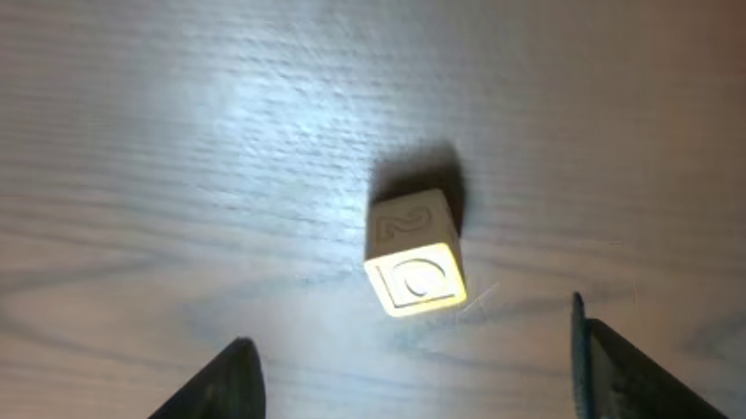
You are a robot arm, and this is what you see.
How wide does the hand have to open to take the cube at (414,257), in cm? 3.3 cm
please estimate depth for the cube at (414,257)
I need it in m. 0.192 m
